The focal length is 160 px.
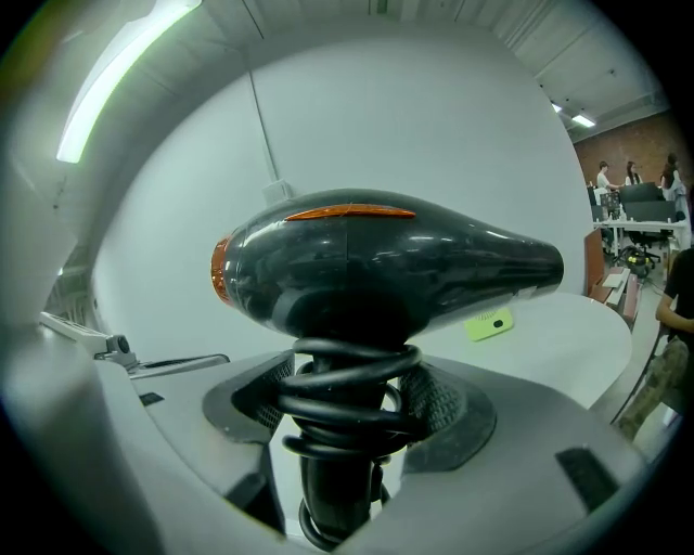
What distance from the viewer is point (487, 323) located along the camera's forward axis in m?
0.335

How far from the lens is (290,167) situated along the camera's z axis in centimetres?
50.6

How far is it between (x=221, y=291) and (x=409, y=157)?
654 mm

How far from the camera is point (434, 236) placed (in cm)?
6.8

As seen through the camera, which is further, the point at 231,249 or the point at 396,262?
the point at 231,249

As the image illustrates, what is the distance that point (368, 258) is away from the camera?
6.8 centimetres

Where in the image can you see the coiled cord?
[347, 408]

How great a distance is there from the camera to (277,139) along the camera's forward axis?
1.586ft

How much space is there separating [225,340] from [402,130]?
1.166 metres

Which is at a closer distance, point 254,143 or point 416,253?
point 416,253

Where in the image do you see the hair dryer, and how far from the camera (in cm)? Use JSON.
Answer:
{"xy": [380, 265], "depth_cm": 6.8}

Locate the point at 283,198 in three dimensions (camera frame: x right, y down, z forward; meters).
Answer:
(-0.208, -0.256, 0.490)

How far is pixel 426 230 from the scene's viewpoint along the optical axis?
2.70 inches

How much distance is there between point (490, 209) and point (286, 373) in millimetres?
795

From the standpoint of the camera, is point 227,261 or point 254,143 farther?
point 254,143

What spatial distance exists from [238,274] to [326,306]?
0.057 m

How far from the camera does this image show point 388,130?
1.529 ft

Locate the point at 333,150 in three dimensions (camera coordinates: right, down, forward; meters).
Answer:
(-0.047, -0.443, 0.490)

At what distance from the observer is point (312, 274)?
0.072 meters
